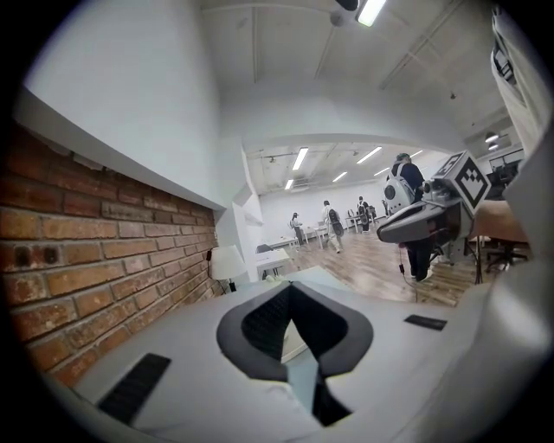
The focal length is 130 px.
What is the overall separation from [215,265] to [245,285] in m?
0.43

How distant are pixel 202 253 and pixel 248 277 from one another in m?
0.43

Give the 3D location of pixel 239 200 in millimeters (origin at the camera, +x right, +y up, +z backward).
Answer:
(-404, 178, -1190)

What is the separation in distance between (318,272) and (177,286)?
87.9 centimetres

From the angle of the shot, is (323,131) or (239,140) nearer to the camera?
(239,140)

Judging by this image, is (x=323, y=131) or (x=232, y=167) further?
(x=323, y=131)

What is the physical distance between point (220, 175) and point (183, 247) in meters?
0.72

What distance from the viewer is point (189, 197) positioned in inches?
23.01

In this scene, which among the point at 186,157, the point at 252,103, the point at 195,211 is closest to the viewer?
the point at 186,157

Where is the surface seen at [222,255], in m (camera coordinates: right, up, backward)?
(-0.320, -0.195, -0.646)

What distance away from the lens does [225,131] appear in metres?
1.12

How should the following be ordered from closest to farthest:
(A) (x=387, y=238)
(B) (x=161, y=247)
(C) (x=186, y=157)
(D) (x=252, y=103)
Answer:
(A) (x=387, y=238) < (B) (x=161, y=247) < (C) (x=186, y=157) < (D) (x=252, y=103)

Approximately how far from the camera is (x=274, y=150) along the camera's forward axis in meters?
2.86

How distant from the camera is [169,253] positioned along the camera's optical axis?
1.472 feet

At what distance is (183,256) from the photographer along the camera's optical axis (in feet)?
1.79

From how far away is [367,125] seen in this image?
1.35 meters

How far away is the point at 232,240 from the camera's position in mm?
1023

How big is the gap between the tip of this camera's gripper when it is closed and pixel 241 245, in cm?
100.0

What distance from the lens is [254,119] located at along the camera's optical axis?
1.18m

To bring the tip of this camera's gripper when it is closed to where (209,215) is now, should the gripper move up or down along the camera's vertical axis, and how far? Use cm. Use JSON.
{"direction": "up", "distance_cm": 7.9}

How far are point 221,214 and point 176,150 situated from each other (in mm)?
668

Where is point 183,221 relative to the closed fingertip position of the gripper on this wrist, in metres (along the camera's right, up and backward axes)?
(-0.538, 0.043, -0.499)

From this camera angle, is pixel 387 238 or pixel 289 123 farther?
pixel 289 123

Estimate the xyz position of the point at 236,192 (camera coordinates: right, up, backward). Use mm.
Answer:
(-380, 223, -1048)

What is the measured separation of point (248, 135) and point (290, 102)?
0.71 metres

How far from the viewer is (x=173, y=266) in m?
0.46

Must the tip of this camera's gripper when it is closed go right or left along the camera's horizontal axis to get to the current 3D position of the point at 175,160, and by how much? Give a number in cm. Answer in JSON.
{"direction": "left", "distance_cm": 43.1}
